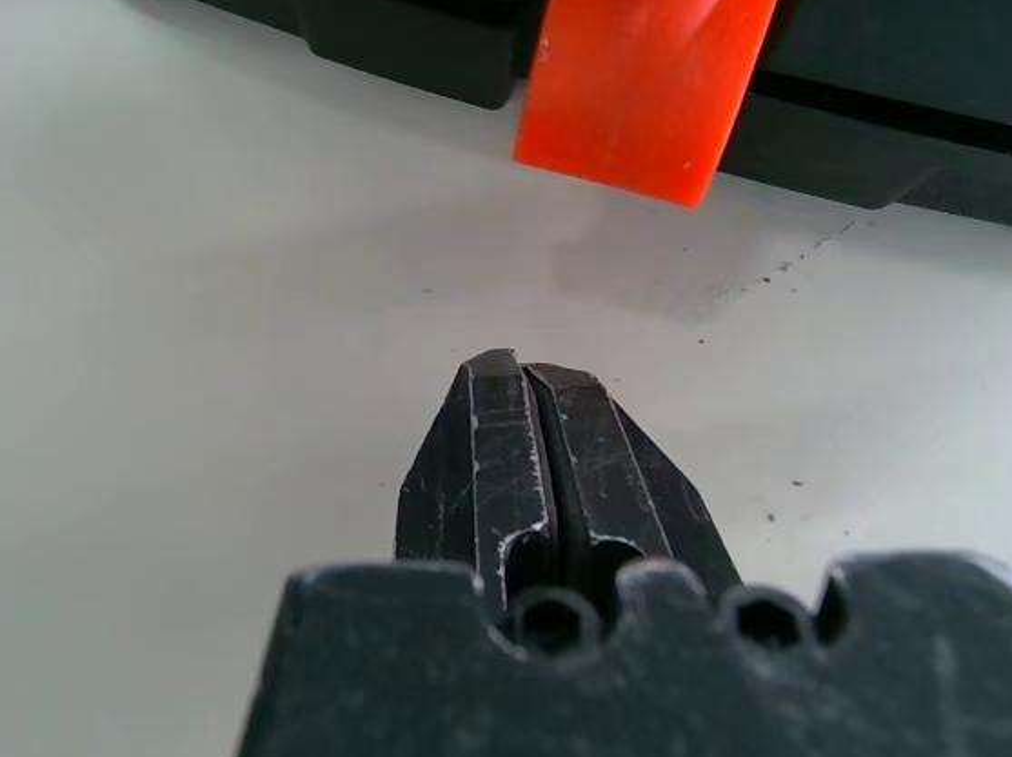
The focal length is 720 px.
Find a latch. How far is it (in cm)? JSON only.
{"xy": [654, 46], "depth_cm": 9.0}
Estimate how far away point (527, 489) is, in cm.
6.7
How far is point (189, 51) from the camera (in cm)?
14.5
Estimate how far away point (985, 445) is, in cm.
12.7
